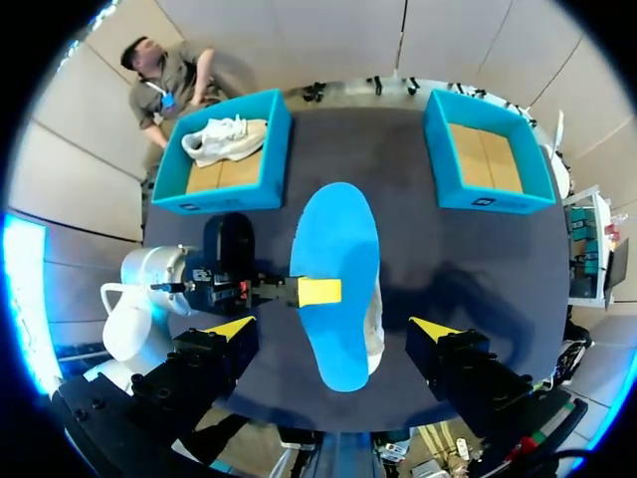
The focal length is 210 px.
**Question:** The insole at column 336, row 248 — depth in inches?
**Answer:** 8.0

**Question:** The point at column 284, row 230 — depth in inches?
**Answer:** 20.4

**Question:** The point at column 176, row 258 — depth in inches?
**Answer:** 8.2

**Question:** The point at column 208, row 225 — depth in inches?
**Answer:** 7.7

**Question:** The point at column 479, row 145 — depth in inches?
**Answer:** 19.5

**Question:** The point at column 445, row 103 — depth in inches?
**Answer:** 16.8

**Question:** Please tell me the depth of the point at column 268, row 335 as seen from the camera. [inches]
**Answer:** 19.1

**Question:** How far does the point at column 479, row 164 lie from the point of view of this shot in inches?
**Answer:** 19.3

